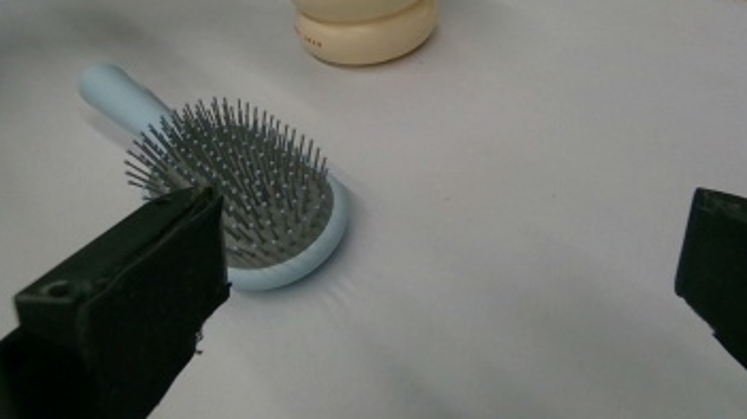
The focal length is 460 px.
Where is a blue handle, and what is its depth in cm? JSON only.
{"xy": [111, 92], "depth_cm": 28.1}
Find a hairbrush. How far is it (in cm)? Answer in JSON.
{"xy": [220, 145], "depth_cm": 21.7}
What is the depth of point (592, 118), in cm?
25.8
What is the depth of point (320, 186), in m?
0.209
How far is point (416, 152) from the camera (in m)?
0.253
